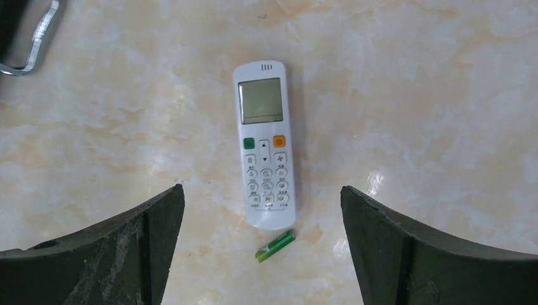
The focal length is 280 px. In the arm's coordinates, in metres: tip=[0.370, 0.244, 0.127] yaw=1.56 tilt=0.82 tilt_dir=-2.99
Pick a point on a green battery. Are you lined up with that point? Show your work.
Green battery: pixel (269, 249)
Where the gripper would land if lowered straight down: (280, 172)
Error right in the image: about -0.011 m
Error up in the image: about -0.076 m
Image right, in the arm's axes = (cos(yaw), sin(yaw)) = (cos(1.56), sin(1.56)) = (0.011, 1.000)
Image up, in the arm's axes = (-sin(yaw), cos(yaw)) = (-1.000, 0.011)
Move = error right * image right + error up * image up = -0.011 * (0.011, 1.000) + (-0.076) * (-1.000, 0.011) = (0.076, -0.012) m
Target = tip + move = (0.370, 0.244) + (0.076, -0.012) = (0.446, 0.232) m
Length of the move = sqrt(0.076^2 + (-0.012)^2) = 0.077 m
Lined up (within 0.02 m)? 0.077 >= 0.02, so no
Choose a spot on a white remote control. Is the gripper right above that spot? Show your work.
White remote control: pixel (260, 84)
Where the gripper would land if lowered straight down: (280, 172)
Error right in the image: about -0.017 m
Error up in the image: about 0.074 m
Image right, in the arm's axes = (cos(yaw), sin(yaw)) = (cos(1.56), sin(1.56)) = (0.011, 1.000)
Image up, in the arm's axes = (-sin(yaw), cos(yaw)) = (-1.000, 0.011)
Move = error right * image right + error up * image up = -0.017 * (0.011, 1.000) + 0.074 * (-1.000, 0.011) = (-0.074, -0.016) m
Target = tip + move = (0.370, 0.244) + (-0.074, -0.016) = (0.296, 0.228) m
Length of the move = sqrt((-0.074)^2 + (-0.016)^2) = 0.076 m
Lined up (within 0.02 m)? 0.076 >= 0.02, so no
